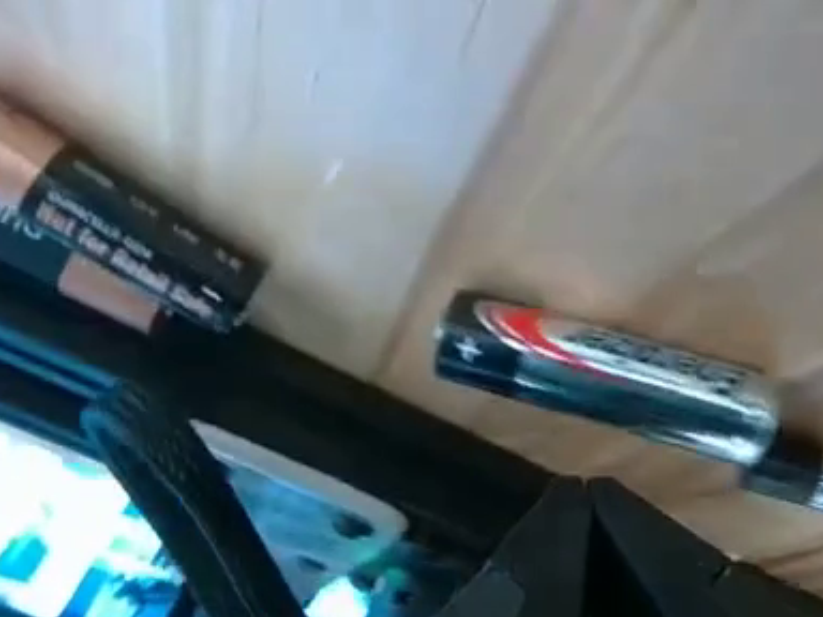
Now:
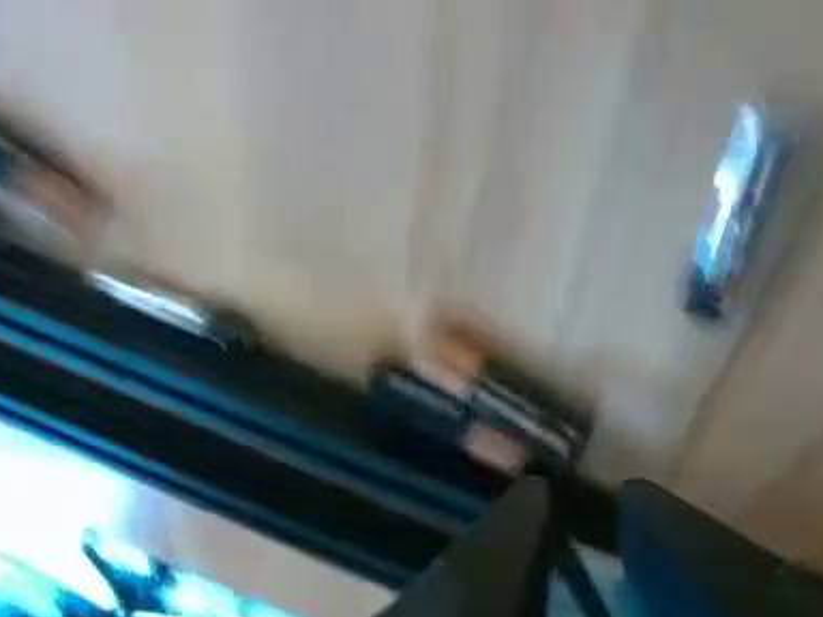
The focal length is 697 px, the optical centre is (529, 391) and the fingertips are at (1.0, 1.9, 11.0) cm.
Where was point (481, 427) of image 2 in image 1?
[72, 260]
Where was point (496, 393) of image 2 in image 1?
[73, 215]
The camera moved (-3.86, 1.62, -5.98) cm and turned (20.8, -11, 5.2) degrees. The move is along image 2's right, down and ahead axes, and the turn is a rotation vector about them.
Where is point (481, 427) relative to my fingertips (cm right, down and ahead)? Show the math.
Match in image 1: (72, 260)
Lens distortion: small
With the camera's turn undone = (72, 260) rotated by (-20.8, 11, -5.2) degrees = (244, 549)
Disparity in x = 244 - 481 = -237 px
Pixels from centre = 244 - 529 = -285 px
Depth = (focal length × move right - pixels from centre × move ahead) / disparity = (697 × (-3.86) - (-285) × (-5.98)) / (-237) = (-2690.42 - 1704.3) / (-237) = -4394.72 / (-237) = 18.5 cm
Right of the camera = (x - centre x) × depth / focal length = (481 - 529) × 18.5 / 697 = -1.3 cm
Down from the camera = (y - centre y) × depth / focal length = (427 - 391) × 18.5 / 697 = 1.0 cm
From the fingertips = (right, down, depth) - fingertips = (-1.3, 1.0, 18.5) - (1.0, 1.9, 11.0) = (-2.3, -0.9, 7.5) cm
Between the fingers? no
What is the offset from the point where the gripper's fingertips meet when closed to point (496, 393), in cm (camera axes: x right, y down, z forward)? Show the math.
Match in image 1: (73, 215)
Lens distortion: small
With the camera's turn undone = (73, 215) rotated by (-20.8, 11, -5.2) degrees = (248, 509)
Disparity in x = 248 - 496 = -248 px
Pixels from centre = 248 - 529 = -281 px
Depth = (focal length × move right - pixels from centre × move ahead) / disparity = (697 × (-3.86) - (-281) × (-5.98)) / (-248) = (-2690.42 - 1680.38) / (-248) = -4370.8 / (-248) = 17.6 cm
Right of the camera = (x - centre x) × depth / focal length = (496 - 529) × 17.6 / 697 = -0.8 cm
Down from the camera = (y - centre y) × depth / focal length = (393 - 391) × 17.6 / 697 = 0.1 cm
From the fingertips = (right, down, depth) - fingertips = (-0.8, 0.1, 17.6) - (1.0, 1.9, 11.0) = (-1.8, -1.8, 6.6) cm
Between the fingers? no
